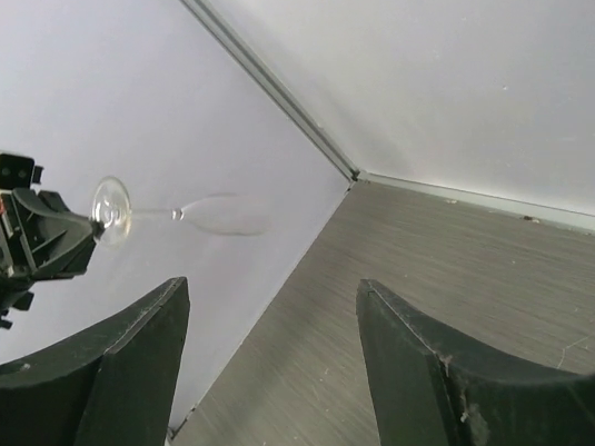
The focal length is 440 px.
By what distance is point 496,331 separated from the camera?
1.995 feet

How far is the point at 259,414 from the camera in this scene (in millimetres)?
791

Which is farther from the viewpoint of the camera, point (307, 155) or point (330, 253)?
point (307, 155)

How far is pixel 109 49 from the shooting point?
0.738 meters

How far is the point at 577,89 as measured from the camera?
1.532 ft

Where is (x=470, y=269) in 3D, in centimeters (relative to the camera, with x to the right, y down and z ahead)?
(27.0, 7.3, 69.0)

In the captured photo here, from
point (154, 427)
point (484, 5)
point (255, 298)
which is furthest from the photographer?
point (255, 298)

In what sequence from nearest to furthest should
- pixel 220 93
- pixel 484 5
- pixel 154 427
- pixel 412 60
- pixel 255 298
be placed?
pixel 154 427, pixel 484 5, pixel 412 60, pixel 220 93, pixel 255 298

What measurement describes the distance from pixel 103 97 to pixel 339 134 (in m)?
0.467

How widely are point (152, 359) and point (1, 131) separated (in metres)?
0.744

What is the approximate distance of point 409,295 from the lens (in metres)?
0.736

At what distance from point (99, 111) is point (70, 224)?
1.326ft

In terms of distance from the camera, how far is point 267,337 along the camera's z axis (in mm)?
897

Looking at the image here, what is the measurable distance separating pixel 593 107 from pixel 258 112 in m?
0.595

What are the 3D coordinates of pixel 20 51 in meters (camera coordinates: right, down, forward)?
(-0.437, -0.270, 0.671)

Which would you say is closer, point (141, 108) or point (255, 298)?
point (141, 108)

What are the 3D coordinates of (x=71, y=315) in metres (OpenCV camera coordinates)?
(-0.426, 0.174, 0.796)

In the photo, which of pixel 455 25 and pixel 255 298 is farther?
pixel 255 298

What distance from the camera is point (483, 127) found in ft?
2.024

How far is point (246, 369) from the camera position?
2.899 ft

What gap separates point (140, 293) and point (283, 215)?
1.148ft

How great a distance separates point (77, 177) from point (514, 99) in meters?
0.686

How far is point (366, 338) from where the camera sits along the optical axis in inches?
5.31
